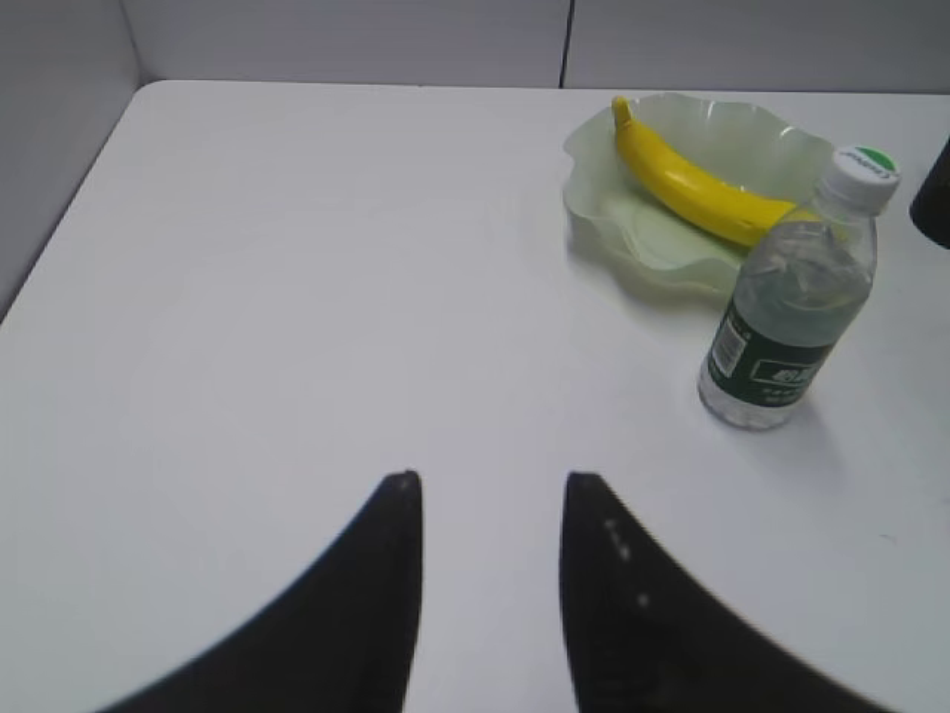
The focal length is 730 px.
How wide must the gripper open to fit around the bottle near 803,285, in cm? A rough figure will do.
6 centimeters

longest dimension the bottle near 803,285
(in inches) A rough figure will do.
7 inches

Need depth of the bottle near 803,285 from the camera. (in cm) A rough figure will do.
36 centimeters

